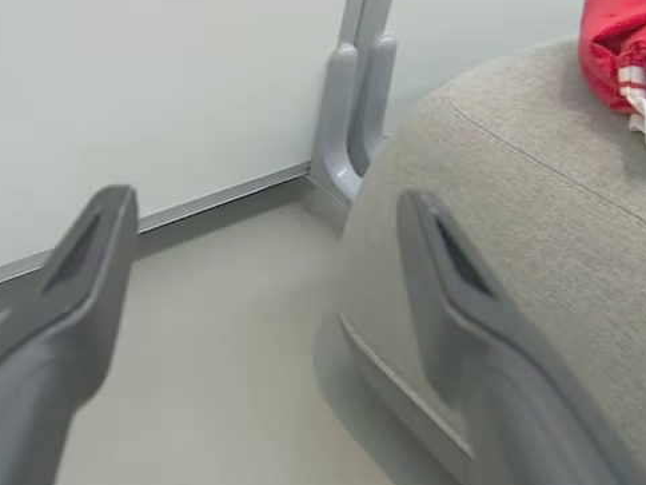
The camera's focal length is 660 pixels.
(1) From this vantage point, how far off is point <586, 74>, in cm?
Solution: Somewhere near 43.8 cm.
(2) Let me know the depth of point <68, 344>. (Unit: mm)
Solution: Point <68, 344> sits about 76 mm away.
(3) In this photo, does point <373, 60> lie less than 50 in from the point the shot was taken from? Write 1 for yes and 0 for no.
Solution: 1
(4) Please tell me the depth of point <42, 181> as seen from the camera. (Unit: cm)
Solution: Estimated at 57.2 cm.
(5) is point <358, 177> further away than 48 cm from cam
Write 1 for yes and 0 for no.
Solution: 1
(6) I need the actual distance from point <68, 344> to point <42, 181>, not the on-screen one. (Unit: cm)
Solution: Best guess: 55.0 cm.
